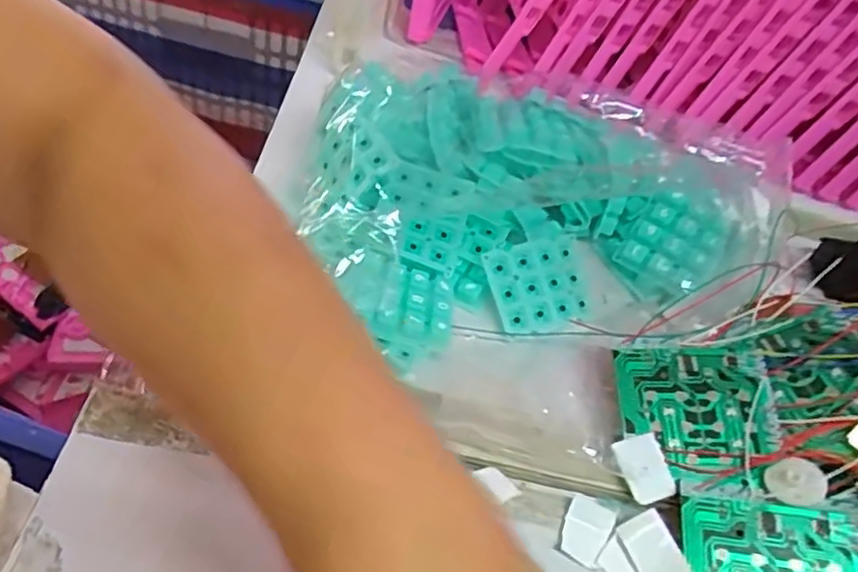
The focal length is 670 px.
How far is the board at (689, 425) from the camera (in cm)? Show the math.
Edges: (620, 417), (776, 417)
Physical size ≈ 7.5 cm
Apparent size = 776 - 620 = 156 px
Distance = focal length × physical size / apparent size = 670 × 7.5 / 156 = 32.2 cm
